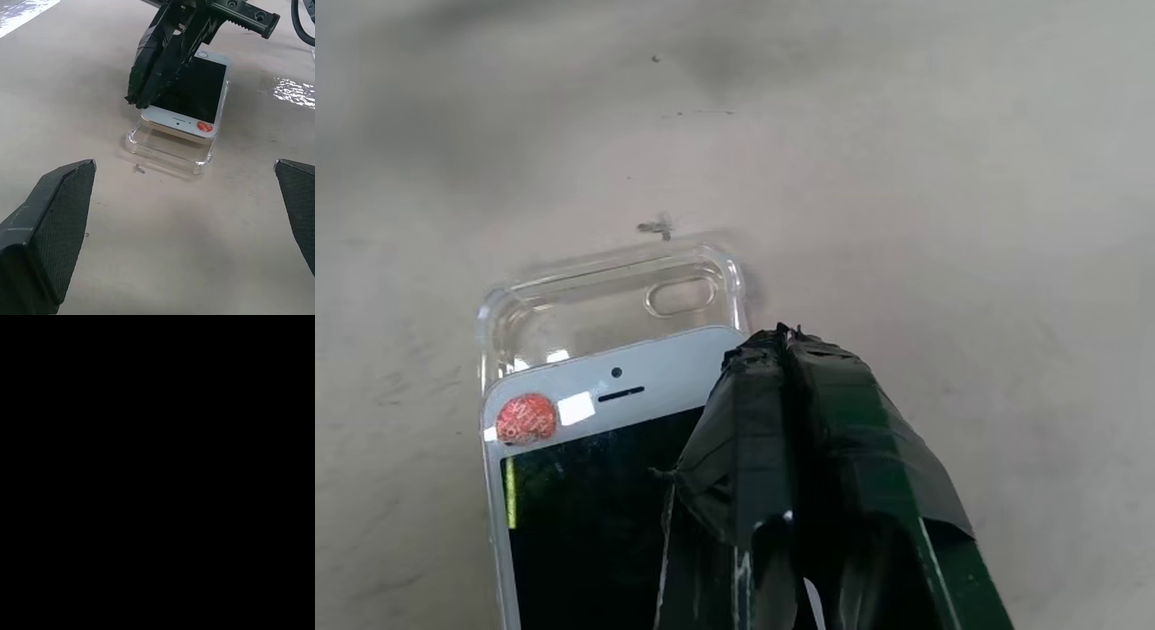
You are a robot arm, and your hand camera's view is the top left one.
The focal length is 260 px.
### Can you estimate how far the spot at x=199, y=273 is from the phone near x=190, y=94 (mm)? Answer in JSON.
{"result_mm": 127}

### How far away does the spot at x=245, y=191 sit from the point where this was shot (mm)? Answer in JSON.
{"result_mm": 163}

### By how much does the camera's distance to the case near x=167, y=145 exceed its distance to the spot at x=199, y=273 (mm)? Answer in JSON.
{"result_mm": 61}

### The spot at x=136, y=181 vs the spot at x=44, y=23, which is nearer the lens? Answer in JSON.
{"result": "spot at x=136, y=181"}

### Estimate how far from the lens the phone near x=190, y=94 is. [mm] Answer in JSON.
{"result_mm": 196}

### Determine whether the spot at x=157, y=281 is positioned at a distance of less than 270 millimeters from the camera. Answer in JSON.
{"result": true}

